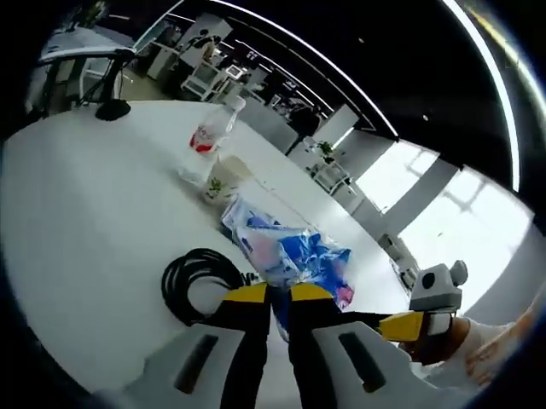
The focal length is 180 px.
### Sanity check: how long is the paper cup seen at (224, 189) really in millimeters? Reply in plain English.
Somewhere around 99 millimeters.

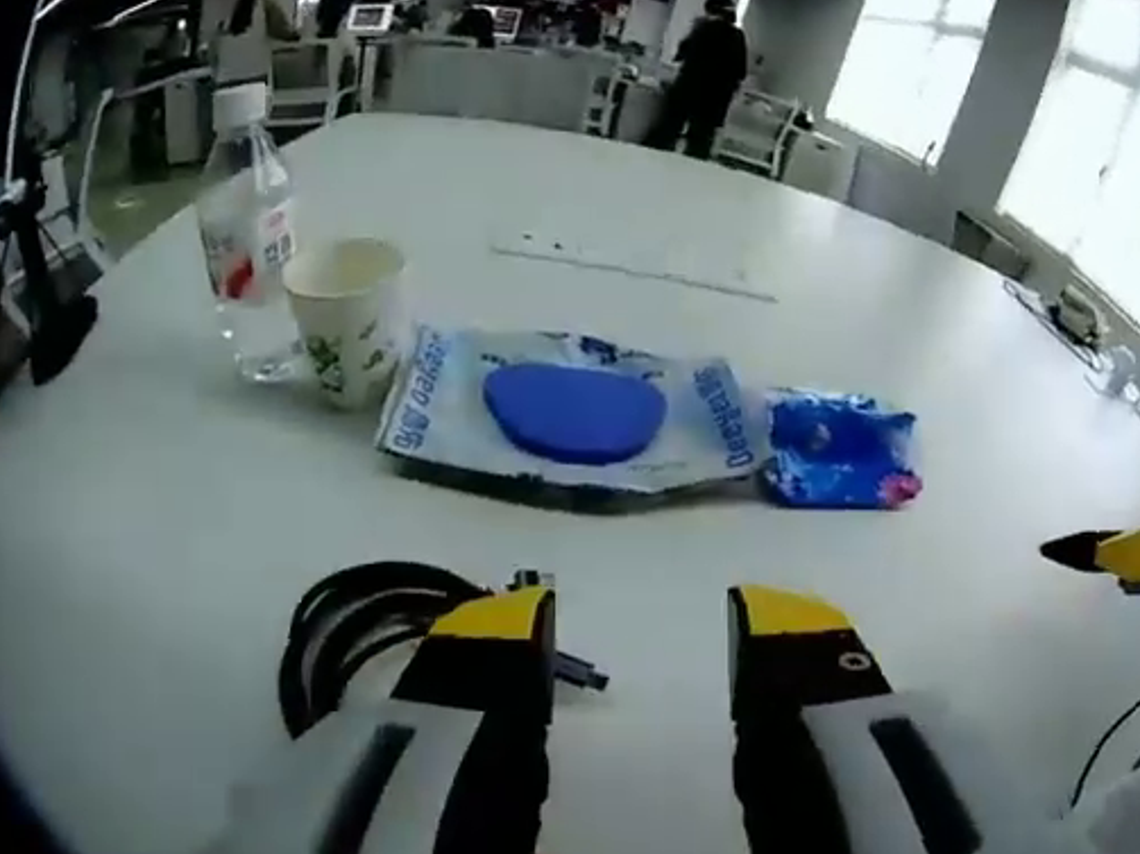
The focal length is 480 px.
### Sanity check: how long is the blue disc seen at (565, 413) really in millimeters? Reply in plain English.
Somewhere around 102 millimeters.

